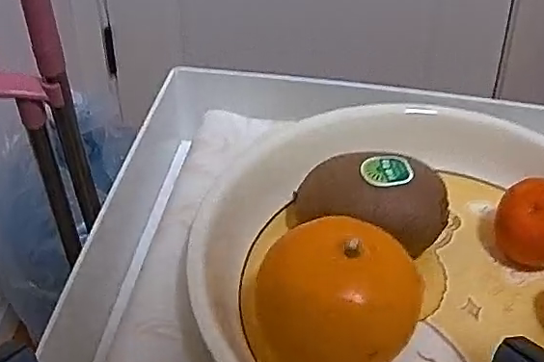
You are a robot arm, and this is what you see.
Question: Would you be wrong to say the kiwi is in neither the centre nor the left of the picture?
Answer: no

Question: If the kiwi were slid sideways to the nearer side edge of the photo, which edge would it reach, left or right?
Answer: right

